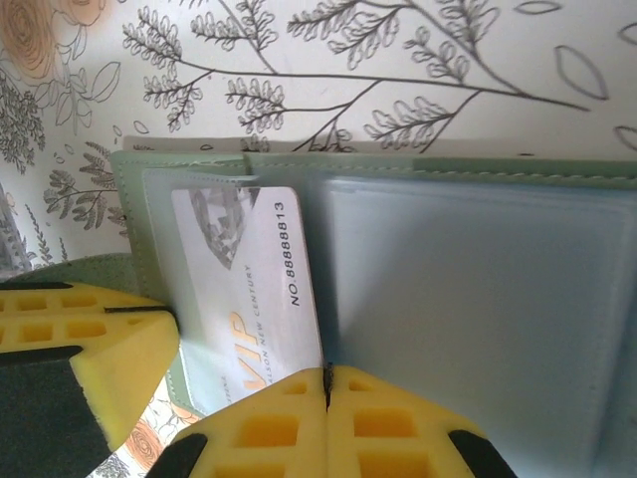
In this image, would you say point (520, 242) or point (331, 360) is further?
point (331, 360)

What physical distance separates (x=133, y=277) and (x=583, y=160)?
0.15m

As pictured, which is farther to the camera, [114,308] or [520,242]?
[114,308]

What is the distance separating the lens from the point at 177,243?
120mm

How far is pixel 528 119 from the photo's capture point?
7.0cm

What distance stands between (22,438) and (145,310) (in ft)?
0.15

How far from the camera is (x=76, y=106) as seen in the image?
0.14m

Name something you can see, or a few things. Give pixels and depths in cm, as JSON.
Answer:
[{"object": "card holder", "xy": [468, 270], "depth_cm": 7.7}, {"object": "pale credit card", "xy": [254, 289], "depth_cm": 10.3}]

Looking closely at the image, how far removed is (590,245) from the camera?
0.213 ft

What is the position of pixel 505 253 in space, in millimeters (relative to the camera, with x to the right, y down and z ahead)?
(34, 3, 72)

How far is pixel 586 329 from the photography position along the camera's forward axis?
6.8cm

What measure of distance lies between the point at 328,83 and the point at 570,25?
46 mm

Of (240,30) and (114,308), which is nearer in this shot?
(240,30)

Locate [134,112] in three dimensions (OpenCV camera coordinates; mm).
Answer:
(-60, -41, 124)

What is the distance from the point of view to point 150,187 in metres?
0.12

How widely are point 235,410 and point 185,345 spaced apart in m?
0.07

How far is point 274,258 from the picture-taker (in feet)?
0.31

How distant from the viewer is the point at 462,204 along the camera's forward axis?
7.4cm
